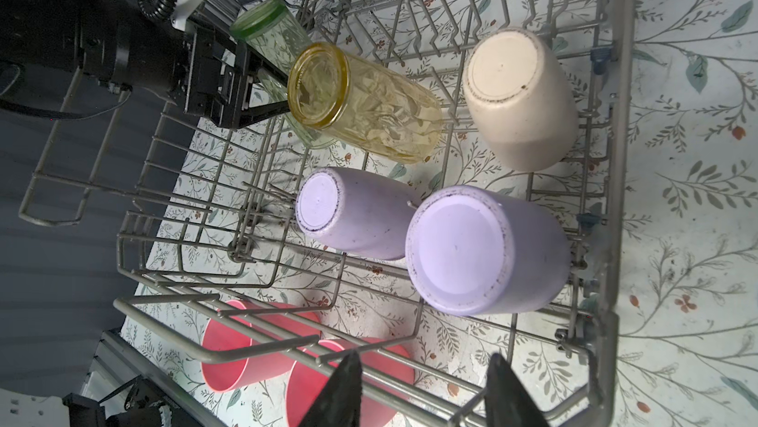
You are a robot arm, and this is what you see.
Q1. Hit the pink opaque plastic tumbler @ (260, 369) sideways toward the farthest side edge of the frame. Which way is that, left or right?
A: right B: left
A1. A: right

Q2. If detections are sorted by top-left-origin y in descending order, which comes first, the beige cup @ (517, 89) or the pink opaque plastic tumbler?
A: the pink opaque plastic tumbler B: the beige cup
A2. A: the pink opaque plastic tumbler

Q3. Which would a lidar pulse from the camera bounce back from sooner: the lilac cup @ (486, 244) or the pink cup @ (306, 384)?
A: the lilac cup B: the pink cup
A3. A: the lilac cup

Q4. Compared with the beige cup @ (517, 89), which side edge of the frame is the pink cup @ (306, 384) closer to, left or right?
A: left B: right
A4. A: left

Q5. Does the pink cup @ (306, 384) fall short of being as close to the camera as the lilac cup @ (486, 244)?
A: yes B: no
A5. A: yes

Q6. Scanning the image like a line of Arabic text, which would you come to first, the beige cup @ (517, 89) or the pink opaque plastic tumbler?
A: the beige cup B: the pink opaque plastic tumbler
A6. A: the beige cup

